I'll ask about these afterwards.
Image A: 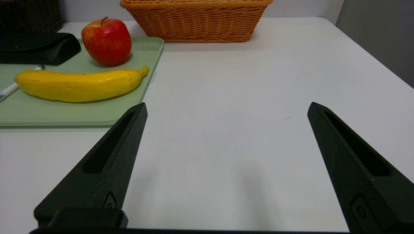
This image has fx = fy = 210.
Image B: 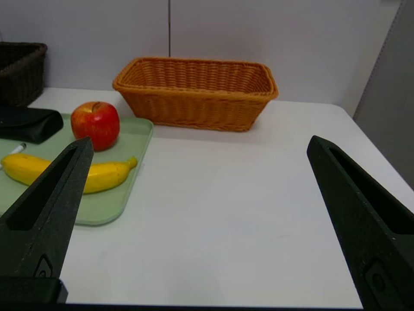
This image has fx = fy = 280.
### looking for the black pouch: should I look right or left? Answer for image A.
Left

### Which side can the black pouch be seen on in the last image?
Left

